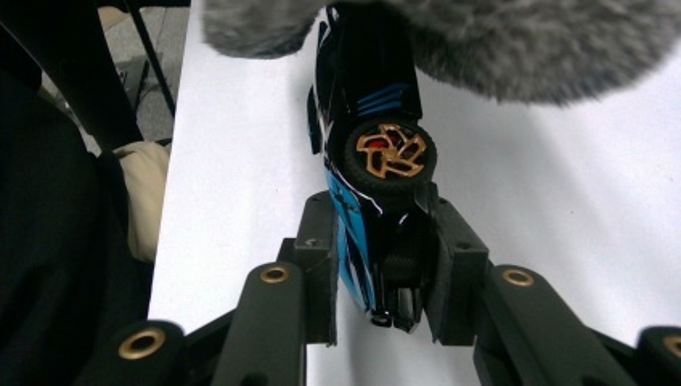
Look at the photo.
**Estimate the distance between the camera and the surface at x=18, y=279.**
Around 17.8 cm.

**Going by depth from the camera, is the surface at x=379, y=81 the nearer one relative to the surface at x=18, y=169?**
Yes.

**Camera-to-surface at x=588, y=114 range?**
Around 16.9 cm.

**Estimate depth: the surface at x=142, y=151.**
Around 30.8 cm.

**i need the depth for the surface at x=132, y=267**
Around 22.8 cm.

**How far into the scene is the surface at x=609, y=98, counting from the camera?**
Around 17.3 cm.

**Judging from the image, how far is the surface at x=132, y=267 from the surface at x=588, y=114?**
Around 27.8 cm.

